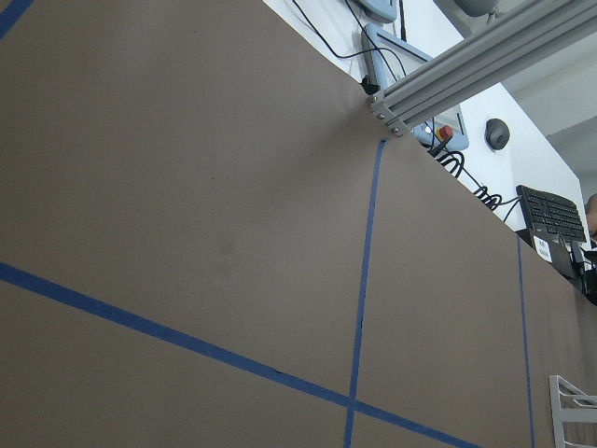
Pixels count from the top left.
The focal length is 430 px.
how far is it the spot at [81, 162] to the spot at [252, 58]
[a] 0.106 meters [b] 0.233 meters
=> b
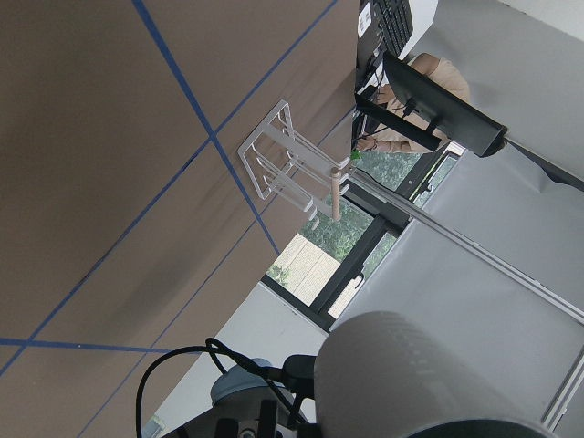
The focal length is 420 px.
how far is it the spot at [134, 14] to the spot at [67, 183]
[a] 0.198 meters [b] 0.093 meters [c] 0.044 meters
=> a
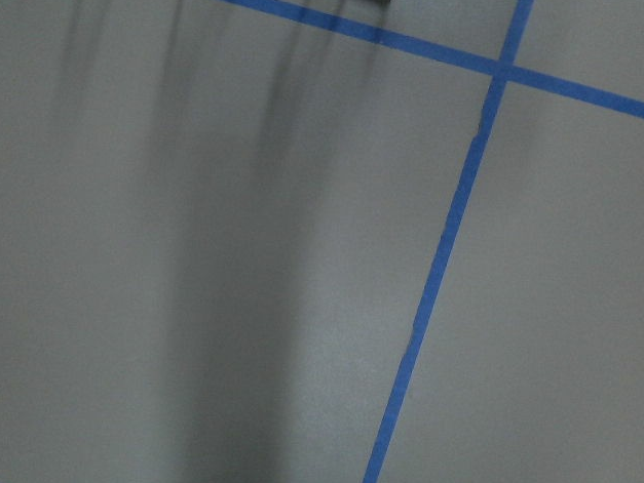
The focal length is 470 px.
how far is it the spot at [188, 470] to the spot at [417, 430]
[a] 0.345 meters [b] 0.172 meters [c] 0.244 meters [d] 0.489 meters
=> b
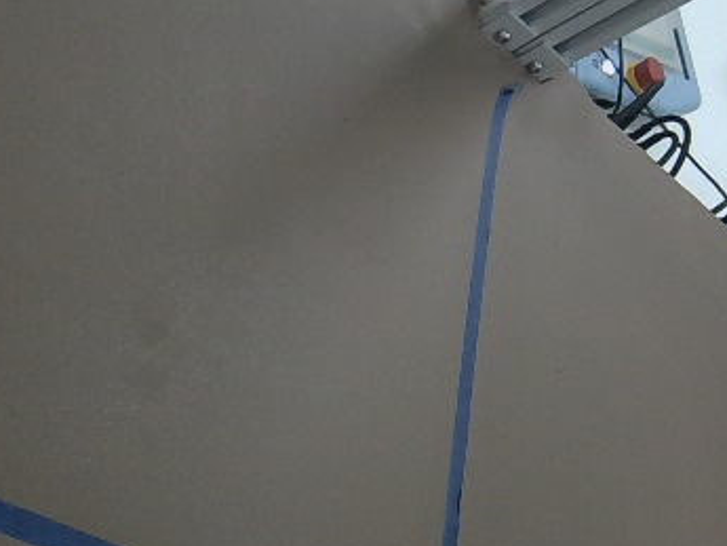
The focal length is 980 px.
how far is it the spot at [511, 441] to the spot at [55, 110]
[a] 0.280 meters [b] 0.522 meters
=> a
